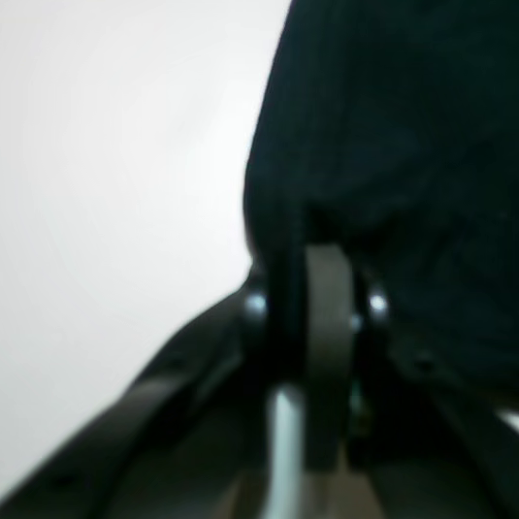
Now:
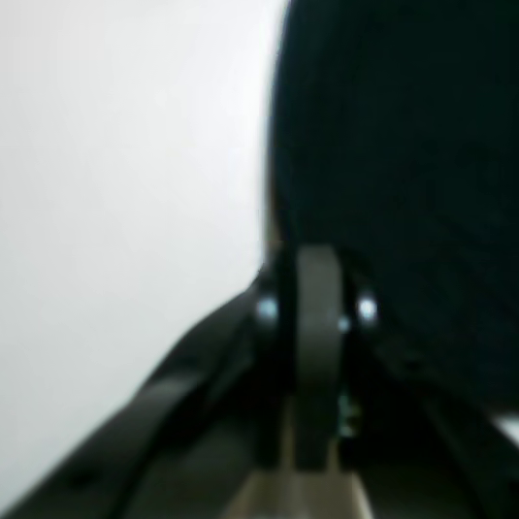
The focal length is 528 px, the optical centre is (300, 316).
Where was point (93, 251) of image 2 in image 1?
[63, 398]
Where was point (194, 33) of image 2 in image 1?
[175, 167]
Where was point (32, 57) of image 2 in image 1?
[11, 199]
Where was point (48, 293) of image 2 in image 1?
[12, 447]
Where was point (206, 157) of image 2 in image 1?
[186, 291]
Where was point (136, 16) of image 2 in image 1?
[117, 155]
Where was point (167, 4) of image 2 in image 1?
[148, 141]
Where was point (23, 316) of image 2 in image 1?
out of view
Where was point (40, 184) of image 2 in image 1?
[11, 328]
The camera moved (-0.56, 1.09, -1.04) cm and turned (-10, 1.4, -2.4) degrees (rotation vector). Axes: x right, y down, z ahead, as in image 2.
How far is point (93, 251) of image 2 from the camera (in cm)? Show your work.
Same point in image 1: (63, 398)
Lens distortion: small
Corrected for the turn = (63, 398) rotated by (10, -1.4, 2.4) degrees = (48, 295)
Disparity in x = 48 - 93 = -45 px
Pixels from centre = 48 - 300 = -252 px
Depth = (focal length * move right - pixels from centre * move ahead) / disparity = (528 * (-0.56) - (-252) * (-1.04)) / (-45) = (-295.68 - 262.08) / (-45) = -557.76 / (-45) = 12.4 cm
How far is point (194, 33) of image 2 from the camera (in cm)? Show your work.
Same point in image 1: (175, 167)
Lens distortion: small
Corrected for the turn = (175, 167) rotated by (10, -1.4, 2.4) degrees = (161, 54)
Disparity in x = 161 - 194 = -33 px
Pixels from centre = 161 - 300 = -139 px
Depth = (focal length * move right - pixels from centre * move ahead) / disparity = (528 * (-0.56) - (-139) * (-1.04)) / (-33) = (-295.68 - 144.56) / (-33) = -440.24 / (-33) = 13.3 cm
